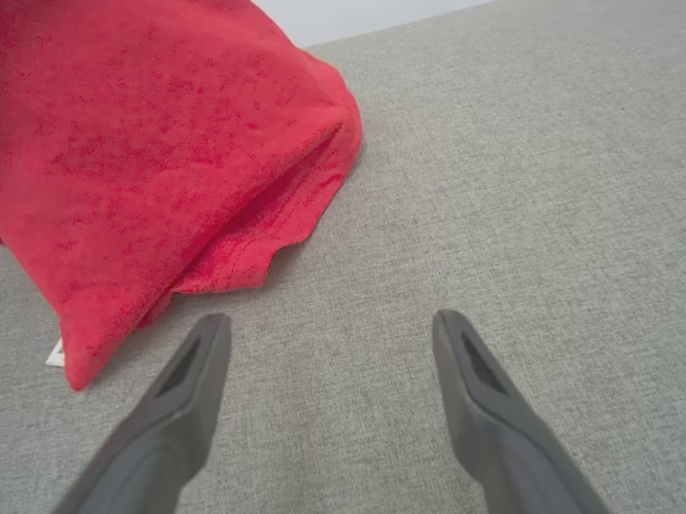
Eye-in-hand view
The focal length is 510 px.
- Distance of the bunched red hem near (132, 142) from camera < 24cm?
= Yes
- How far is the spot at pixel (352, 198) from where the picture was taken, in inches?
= 9.3
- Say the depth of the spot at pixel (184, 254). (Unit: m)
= 0.197
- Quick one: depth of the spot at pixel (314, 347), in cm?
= 18.3
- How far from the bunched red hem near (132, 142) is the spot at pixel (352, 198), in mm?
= 95
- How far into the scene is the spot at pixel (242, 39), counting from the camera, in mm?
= 206
